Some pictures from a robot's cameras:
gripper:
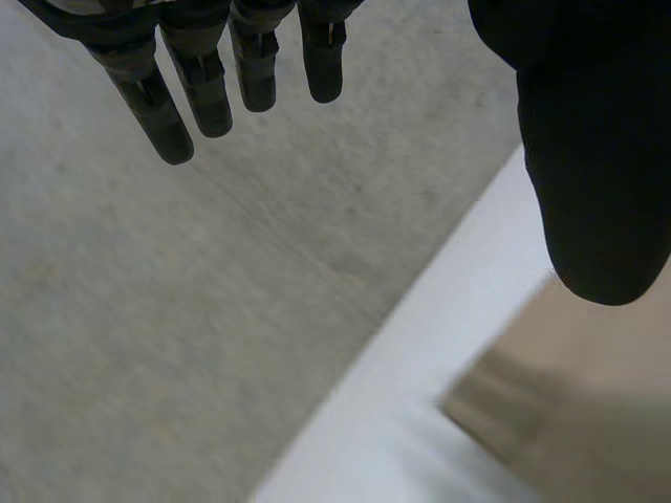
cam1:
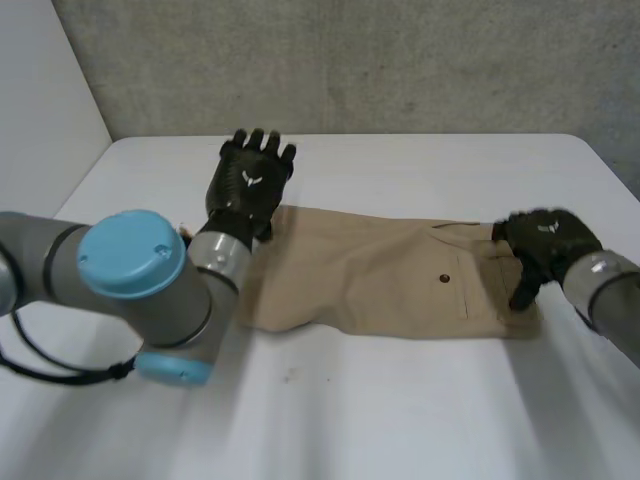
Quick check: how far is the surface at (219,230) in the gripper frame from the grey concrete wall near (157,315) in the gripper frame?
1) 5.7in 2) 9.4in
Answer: 1) 5.7in
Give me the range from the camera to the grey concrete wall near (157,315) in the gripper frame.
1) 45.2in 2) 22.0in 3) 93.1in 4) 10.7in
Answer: 2) 22.0in
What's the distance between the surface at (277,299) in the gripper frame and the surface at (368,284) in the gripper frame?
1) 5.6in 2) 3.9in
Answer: 1) 5.6in
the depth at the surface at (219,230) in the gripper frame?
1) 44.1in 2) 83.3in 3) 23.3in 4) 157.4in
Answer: 3) 23.3in
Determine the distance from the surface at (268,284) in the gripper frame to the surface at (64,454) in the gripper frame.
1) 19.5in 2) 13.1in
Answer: 2) 13.1in
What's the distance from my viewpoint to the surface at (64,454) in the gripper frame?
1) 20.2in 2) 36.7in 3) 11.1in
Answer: 1) 20.2in
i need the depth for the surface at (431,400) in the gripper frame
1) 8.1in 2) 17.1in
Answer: 2) 17.1in
